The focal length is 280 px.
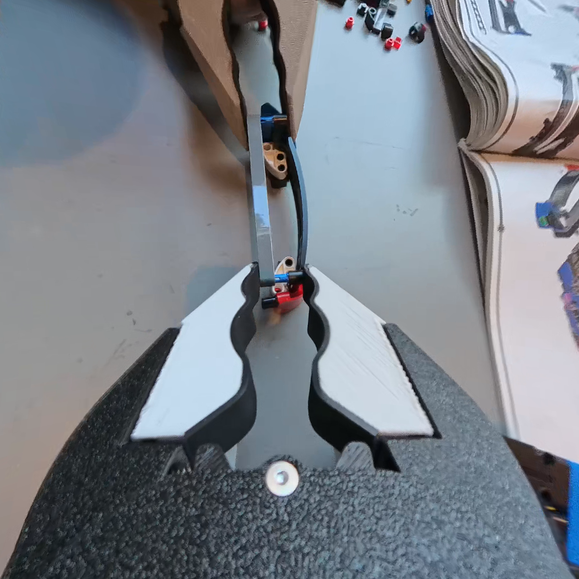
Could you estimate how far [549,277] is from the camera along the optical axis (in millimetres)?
210

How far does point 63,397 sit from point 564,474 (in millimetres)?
255

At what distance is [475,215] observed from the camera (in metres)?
0.219

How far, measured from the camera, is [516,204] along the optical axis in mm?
208

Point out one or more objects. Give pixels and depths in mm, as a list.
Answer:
- book (530, 71): 205 mm

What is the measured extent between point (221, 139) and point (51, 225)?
123 mm

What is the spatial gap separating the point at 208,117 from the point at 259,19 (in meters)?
0.071

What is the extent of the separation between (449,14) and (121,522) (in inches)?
15.19

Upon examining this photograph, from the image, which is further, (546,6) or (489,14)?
(546,6)

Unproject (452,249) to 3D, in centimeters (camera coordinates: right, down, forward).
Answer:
(12.1, -2.9, 21.4)

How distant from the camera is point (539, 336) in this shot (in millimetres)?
203

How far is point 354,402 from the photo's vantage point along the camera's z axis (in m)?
0.069

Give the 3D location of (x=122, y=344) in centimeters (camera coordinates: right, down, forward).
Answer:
(-9.7, 3.2, 16.0)

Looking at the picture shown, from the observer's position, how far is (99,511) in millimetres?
48

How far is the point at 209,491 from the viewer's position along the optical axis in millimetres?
48

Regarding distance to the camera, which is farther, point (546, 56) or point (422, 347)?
point (546, 56)

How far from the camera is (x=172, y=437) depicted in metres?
0.061
